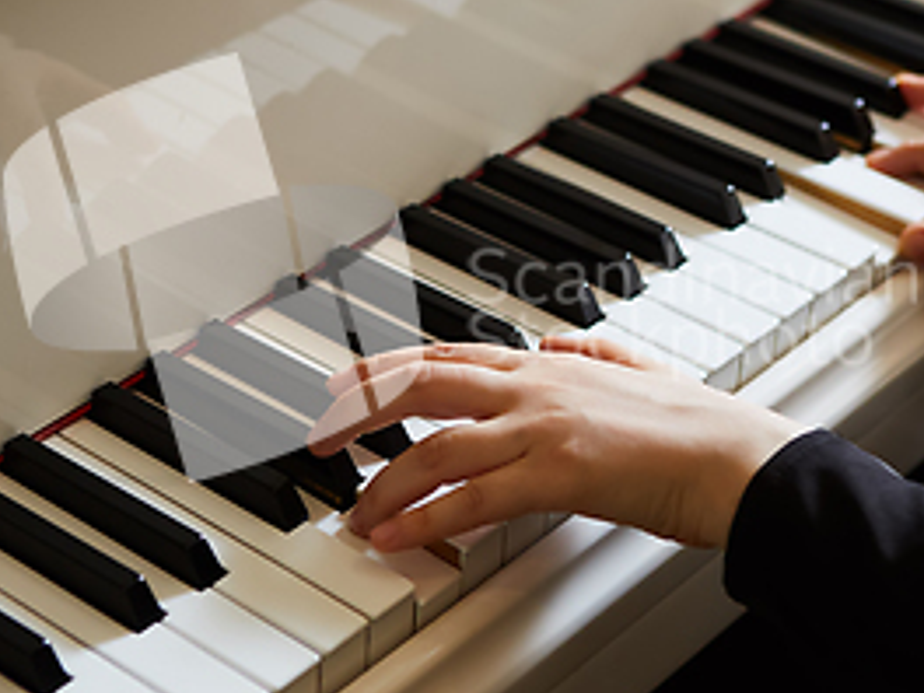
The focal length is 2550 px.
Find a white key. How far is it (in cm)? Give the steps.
Location: (306, 558)
Edges: (75, 425), (411, 621)
Span in pixels = sqrt((411 - 75)^2 + (621 - 425)^2) = 389 px
True span ≈ 13.5 cm
Distance from the camera = focal length * true span / span in pixels = 2550 * 13.5 / 389 = 88.5 cm
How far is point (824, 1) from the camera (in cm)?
121.9
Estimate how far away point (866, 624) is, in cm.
88.9
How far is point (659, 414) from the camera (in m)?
0.91
